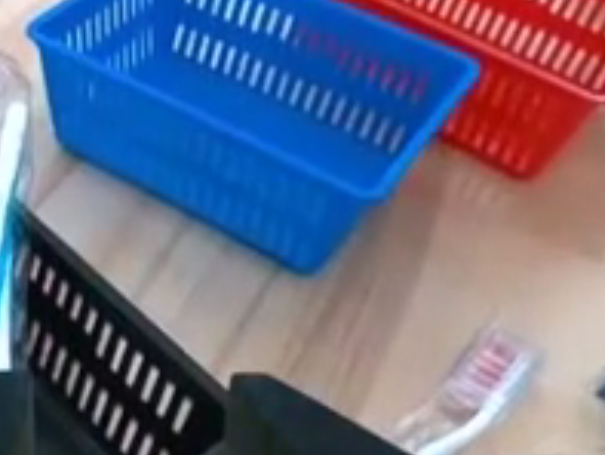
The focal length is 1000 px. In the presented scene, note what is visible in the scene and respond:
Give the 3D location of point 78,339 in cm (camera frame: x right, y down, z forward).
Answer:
(-7.0, 3.5, 30.4)

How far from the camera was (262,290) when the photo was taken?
15.35 inches

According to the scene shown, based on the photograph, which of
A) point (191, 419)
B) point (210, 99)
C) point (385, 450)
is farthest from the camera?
point (210, 99)

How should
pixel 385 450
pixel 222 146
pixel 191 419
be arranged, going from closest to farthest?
1. pixel 385 450
2. pixel 191 419
3. pixel 222 146

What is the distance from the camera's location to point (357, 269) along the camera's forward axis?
0.41 metres

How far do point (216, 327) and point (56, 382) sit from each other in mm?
72

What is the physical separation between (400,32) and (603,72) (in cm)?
13.1

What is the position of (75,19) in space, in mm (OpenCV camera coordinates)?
(-94, -87, 407)

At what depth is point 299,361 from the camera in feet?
1.21

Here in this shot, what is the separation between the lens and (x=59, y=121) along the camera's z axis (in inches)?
16.16

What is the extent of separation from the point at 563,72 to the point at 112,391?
1.083ft

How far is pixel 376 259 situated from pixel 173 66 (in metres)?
0.14

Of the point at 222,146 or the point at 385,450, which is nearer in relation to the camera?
the point at 385,450

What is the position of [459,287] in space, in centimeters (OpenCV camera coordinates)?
(5.8, 2.4, 41.9)

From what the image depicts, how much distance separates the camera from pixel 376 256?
420 millimetres

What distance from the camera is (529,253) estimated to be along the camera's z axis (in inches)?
17.51

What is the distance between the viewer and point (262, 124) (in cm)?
46.1

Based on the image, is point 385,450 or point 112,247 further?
point 112,247

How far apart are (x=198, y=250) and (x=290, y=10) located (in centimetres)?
12.7

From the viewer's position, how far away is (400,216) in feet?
1.46

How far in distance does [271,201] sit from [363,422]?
86 mm

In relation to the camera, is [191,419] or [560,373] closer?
[191,419]

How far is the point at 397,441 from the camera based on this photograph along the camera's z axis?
0.35m
